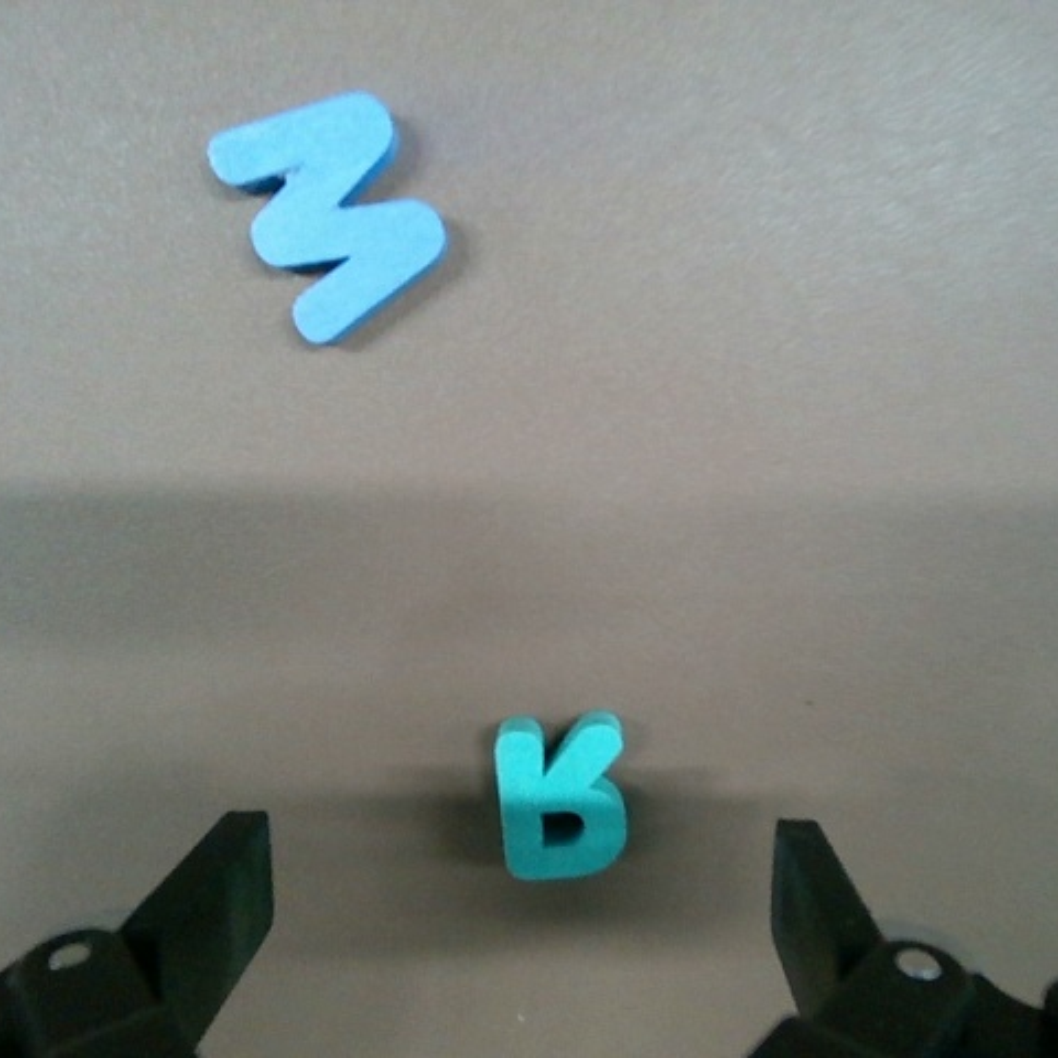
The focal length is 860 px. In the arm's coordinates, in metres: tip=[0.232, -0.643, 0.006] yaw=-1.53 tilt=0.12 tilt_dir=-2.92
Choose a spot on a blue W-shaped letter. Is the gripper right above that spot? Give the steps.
Blue W-shaped letter: pixel (318, 153)
Going straight down, the gripper lands at: (525, 834)
Gap right in the image ≈ -0.032 m
Gap up in the image ≈ 0.129 m
Image right, in the arm's axes = (cos(yaw), sin(yaw)) = (cos(-1.53), sin(-1.53)) = (0.041, -0.999)
Image up, in the arm's axes = (-sin(yaw), cos(yaw)) = (0.999, 0.041)
Move = gap right * image right + gap up * image up = -0.032 * (0.041, -0.999) + 0.129 * (0.999, 0.041) = (0.128, 0.037) m
Target = tip + move = (0.232, -0.643) + (0.128, 0.037) = (0.360, -0.606) m
Distance to move = sqrt(0.128^2 + 0.037^2) = 0.133 m
Lined up (within 0.02 m)? 0.133 >= 0.02, so no
